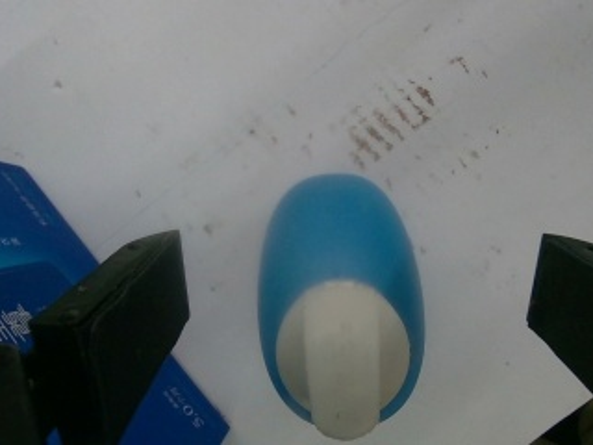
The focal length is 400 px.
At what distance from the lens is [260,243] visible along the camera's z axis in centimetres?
29.0

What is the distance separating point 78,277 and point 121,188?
7.0 centimetres

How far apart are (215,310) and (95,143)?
0.151 meters

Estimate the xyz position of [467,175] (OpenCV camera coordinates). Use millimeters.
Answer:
(121, -33, 277)

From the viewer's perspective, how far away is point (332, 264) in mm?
114

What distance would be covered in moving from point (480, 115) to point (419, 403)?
20.8cm

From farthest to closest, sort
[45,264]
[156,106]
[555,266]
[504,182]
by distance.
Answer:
[156,106], [504,182], [45,264], [555,266]

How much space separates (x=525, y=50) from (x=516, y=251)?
141 millimetres

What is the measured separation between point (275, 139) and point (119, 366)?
9.19 inches

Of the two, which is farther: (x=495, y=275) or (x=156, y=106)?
(x=156, y=106)

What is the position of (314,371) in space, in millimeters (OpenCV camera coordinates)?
(4, 33, 89)

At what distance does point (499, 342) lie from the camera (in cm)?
27.5

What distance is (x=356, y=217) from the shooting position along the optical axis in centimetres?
12.9

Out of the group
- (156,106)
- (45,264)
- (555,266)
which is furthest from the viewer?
(156,106)

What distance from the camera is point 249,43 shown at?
0.292m

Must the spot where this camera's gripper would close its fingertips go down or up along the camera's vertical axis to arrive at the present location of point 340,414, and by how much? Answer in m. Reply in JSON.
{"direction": "down", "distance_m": 0.034}

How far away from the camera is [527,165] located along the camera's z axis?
0.273 meters

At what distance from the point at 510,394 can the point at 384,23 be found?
0.277 meters

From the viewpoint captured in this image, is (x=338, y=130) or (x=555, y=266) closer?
(x=555, y=266)

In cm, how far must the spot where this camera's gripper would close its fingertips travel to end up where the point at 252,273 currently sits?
18.5

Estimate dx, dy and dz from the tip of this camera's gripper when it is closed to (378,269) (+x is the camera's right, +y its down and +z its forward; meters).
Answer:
(0.009, 0.006, 0.005)

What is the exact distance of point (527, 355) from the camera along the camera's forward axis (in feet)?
0.896

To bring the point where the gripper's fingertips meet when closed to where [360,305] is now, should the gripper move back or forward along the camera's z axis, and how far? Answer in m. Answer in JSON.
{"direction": "back", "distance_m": 0.017}

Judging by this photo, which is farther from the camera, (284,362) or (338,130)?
(338,130)

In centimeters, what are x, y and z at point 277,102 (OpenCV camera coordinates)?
(-1.4, -8.6, 28.9)

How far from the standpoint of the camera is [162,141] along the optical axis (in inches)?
11.68

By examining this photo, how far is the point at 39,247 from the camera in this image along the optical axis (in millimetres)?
254
